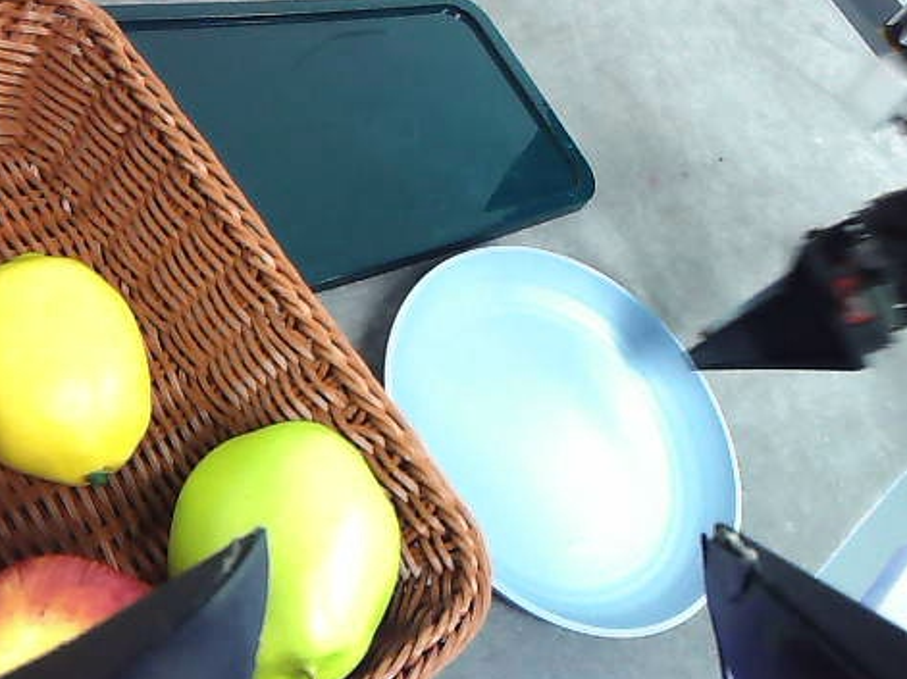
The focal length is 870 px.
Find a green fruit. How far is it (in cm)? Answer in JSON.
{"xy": [285, 551], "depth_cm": 25.2}
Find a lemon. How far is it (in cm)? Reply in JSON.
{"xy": [54, 370], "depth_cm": 26.3}
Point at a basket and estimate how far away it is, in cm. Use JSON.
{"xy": [149, 245], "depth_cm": 33.5}
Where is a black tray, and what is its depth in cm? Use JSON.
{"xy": [349, 120], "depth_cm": 46.3}
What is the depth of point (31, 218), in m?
0.342
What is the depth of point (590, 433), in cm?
44.7
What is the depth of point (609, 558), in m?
0.415
